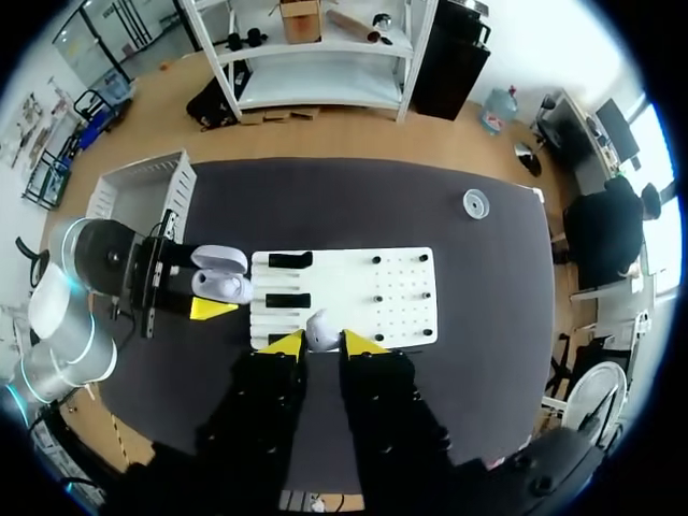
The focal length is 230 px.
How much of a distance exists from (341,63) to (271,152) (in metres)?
0.940

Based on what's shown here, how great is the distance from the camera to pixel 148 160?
0.338m

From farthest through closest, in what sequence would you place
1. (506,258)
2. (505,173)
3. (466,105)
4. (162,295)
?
(466,105), (505,173), (506,258), (162,295)

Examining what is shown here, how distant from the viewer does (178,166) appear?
0.327 meters

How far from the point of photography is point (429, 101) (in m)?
1.240

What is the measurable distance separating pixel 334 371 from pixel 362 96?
1499 millimetres

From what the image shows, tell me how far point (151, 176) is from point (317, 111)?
1256 millimetres

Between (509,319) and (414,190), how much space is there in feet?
1.053

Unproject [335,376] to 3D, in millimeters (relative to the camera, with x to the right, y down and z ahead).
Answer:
(8, 196, 316)

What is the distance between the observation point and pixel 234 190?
0.394m

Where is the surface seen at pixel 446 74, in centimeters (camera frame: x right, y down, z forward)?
(73.1, -111.4, 96.7)

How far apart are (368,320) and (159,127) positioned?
7.723 ft

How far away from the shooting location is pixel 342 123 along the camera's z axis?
1329 millimetres

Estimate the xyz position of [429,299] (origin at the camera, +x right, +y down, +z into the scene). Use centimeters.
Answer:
(16.0, 7.9, 33.9)

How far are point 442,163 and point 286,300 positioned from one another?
1.367 m

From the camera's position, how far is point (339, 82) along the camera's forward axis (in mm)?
1250

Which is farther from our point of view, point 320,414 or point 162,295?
point 320,414

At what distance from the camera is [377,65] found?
131.4 cm

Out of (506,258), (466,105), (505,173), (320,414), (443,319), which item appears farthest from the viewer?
(466,105)

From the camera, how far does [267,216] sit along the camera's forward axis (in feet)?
1.245

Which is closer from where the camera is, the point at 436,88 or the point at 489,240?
the point at 489,240

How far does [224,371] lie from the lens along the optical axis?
0.314 metres

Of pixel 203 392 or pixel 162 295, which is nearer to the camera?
pixel 162 295
